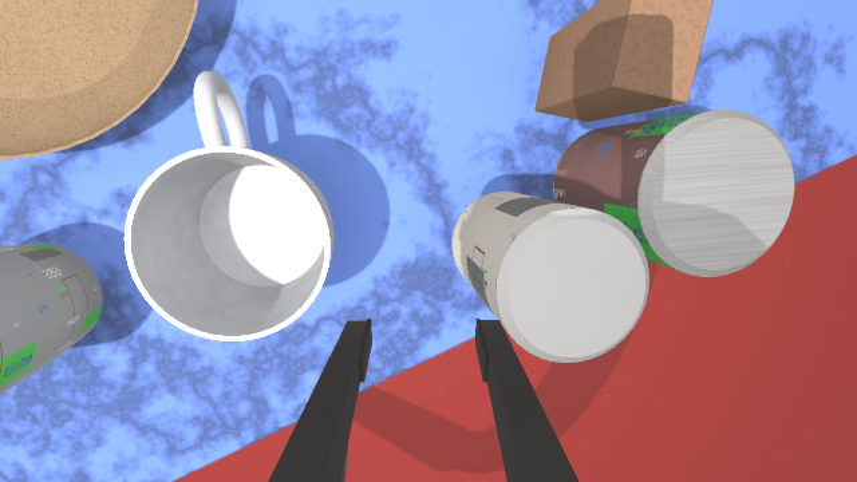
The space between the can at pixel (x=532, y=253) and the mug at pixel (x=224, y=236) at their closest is 2.8 in.
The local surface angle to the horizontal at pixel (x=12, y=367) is 89°.
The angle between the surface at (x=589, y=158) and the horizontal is 90°.
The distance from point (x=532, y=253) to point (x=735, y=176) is 3.9 in.
